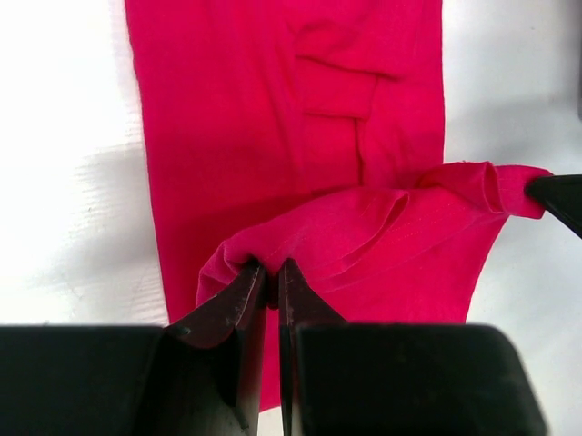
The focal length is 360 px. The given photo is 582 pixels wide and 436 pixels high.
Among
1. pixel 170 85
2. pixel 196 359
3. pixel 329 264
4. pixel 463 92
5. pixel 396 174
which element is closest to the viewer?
pixel 196 359

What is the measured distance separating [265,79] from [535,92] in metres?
0.287

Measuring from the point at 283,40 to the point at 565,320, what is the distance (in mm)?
443

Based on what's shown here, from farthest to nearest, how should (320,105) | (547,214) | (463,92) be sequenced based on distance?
(547,214) → (463,92) → (320,105)

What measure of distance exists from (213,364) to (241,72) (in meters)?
0.191

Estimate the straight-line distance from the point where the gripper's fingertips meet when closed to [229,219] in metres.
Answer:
0.080

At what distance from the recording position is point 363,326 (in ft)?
0.113

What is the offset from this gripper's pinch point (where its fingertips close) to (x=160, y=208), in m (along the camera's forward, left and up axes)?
(0.056, 0.068, 0.026)

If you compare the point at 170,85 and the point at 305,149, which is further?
the point at 305,149

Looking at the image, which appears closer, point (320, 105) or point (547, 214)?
point (320, 105)

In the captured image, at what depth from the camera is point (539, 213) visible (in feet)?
0.712

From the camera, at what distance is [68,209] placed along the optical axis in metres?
0.188

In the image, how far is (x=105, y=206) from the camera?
196 mm

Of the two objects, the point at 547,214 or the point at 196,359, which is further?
the point at 547,214

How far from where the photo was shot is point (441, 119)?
0.945 ft

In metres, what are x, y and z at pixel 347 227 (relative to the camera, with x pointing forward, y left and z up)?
(0.174, -0.030, -0.002)

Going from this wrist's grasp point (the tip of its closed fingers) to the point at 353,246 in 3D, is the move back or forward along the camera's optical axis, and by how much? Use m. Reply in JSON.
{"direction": "forward", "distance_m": 0.025}

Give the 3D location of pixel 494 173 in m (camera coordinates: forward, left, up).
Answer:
(0.205, -0.120, 0.029)

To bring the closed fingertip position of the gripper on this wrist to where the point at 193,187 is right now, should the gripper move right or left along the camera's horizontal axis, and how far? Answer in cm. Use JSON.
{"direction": "left", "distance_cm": 5.0}

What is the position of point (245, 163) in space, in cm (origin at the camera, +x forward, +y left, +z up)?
(21.9, 2.5, 3.7)

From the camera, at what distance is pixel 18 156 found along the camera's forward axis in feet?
0.577

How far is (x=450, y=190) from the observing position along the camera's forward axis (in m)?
0.215

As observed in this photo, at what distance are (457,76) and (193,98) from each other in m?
0.225

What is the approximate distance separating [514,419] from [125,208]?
205mm

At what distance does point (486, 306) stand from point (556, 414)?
213 millimetres

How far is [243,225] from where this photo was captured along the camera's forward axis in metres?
0.225

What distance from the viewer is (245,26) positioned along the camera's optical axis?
0.660 feet
